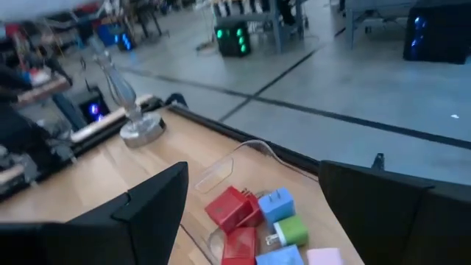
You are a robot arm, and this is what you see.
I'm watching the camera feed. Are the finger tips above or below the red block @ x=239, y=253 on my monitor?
above

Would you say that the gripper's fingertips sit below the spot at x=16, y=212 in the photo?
no

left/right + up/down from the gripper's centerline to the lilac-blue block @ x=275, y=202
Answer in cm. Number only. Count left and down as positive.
[-4.6, 15.5]

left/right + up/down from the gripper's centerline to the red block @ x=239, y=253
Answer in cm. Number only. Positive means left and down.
[0.5, 20.4]

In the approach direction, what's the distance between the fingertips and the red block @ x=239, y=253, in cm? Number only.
14.0

